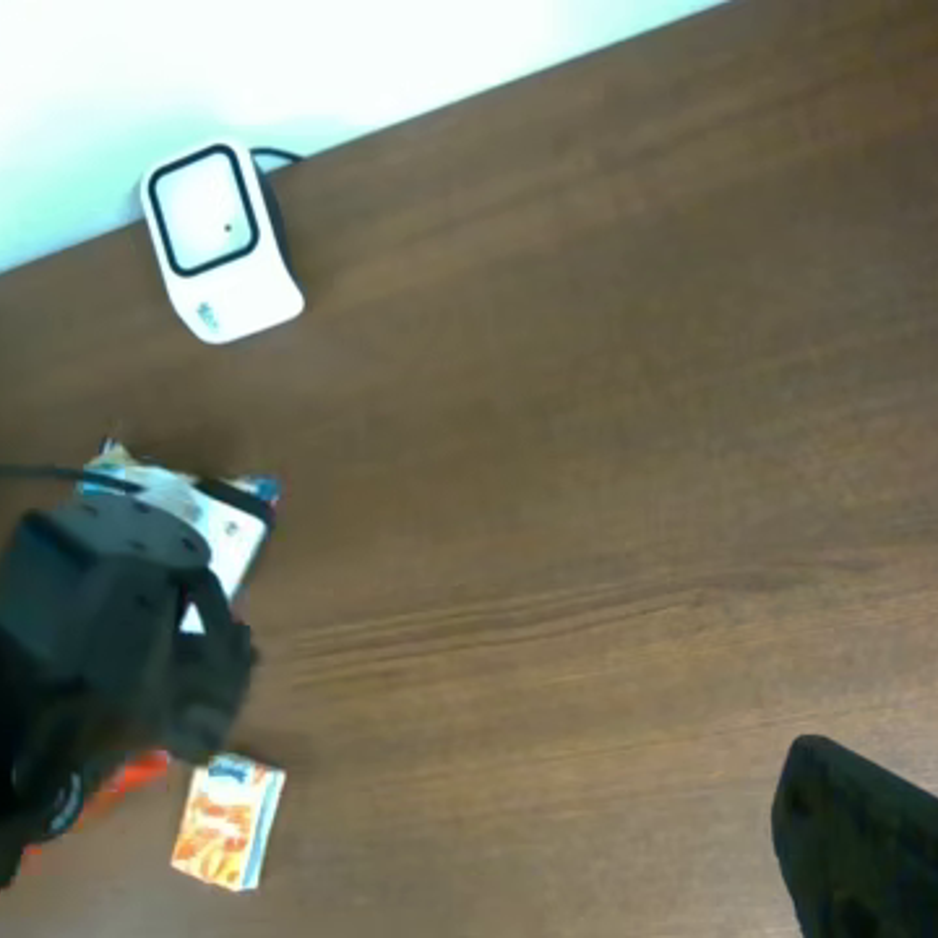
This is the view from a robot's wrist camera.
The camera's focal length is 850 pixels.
the yellow packet - width (cm)	5.6
the yellow packet camera depth (cm)	53.6
